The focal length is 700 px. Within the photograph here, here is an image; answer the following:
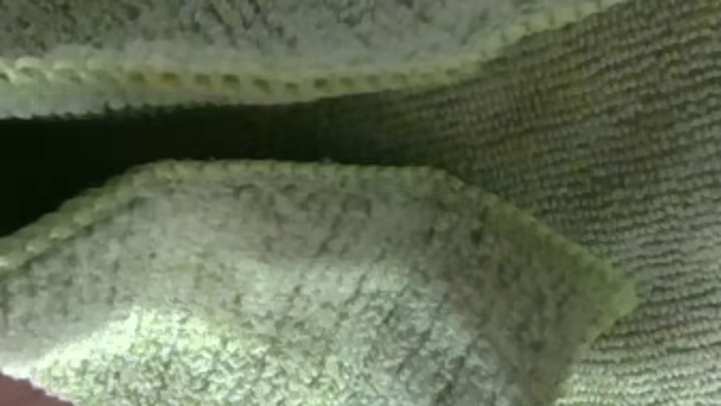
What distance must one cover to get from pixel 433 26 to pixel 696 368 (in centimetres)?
6.2

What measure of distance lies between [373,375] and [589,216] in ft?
0.126

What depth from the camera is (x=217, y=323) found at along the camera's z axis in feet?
0.352

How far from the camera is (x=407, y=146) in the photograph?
0.097 m

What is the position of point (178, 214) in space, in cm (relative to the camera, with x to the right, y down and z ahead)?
(-2.3, 0.2, 9.0)

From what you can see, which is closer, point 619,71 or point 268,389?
point 619,71

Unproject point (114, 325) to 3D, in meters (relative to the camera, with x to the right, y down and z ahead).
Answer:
(-0.038, 0.019, 0.108)

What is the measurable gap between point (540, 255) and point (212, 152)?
49 millimetres

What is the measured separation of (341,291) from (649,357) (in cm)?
4.7

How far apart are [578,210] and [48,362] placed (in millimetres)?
87

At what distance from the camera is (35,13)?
0.105 metres

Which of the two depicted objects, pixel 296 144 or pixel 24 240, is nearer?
pixel 24 240

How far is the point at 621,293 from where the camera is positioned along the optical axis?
0.096 m

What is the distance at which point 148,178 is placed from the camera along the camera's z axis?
84mm

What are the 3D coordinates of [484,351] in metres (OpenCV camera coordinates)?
(0.017, 0.020, 0.092)

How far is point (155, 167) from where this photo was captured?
85 mm

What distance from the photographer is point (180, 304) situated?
0.105 meters

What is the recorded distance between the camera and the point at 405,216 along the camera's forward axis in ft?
0.304

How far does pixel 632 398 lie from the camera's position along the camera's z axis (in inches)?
4.08

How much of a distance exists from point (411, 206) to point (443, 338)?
1.9 centimetres

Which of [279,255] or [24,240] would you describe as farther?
[279,255]
